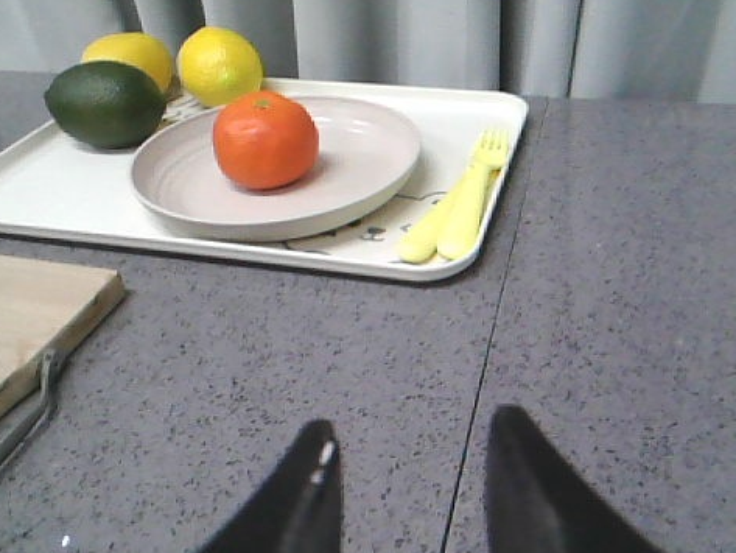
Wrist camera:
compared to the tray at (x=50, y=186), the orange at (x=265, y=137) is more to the right in this shot.
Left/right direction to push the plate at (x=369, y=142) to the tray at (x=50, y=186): left.
